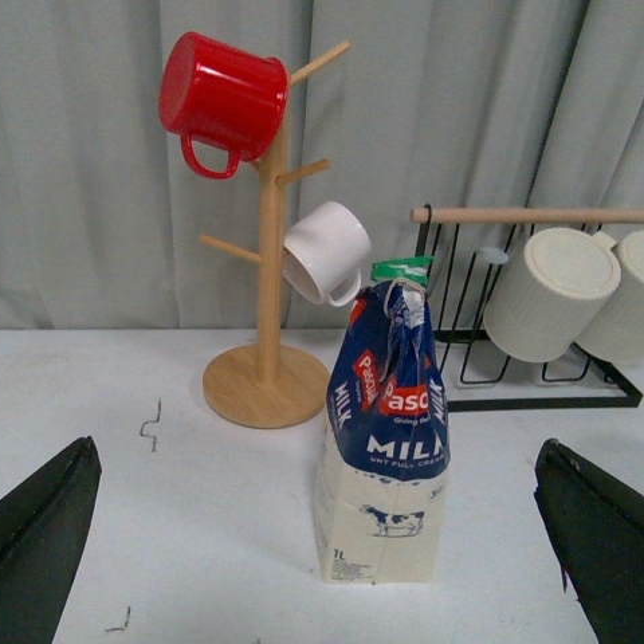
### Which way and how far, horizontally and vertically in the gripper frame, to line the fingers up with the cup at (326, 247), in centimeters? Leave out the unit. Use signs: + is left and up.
[-4.8, -9.5]

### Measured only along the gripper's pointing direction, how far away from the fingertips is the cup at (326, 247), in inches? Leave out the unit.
13.6

